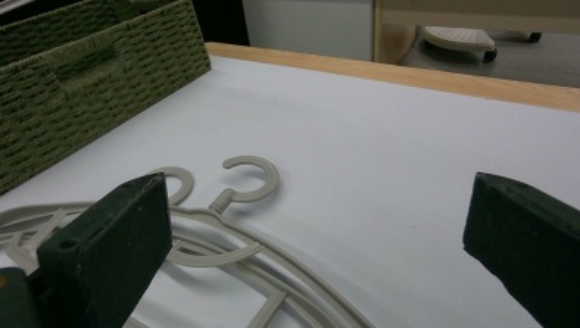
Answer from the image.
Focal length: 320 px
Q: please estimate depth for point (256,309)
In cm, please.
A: Approximately 22.4 cm.
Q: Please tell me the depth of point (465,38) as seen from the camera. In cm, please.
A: Approximately 162.3 cm.
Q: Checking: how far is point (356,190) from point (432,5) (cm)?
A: Approximately 127.7 cm.
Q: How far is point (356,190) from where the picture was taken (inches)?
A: Approximately 11.7 in.
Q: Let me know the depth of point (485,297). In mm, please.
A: Approximately 209 mm.
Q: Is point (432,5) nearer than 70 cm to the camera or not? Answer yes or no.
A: No.
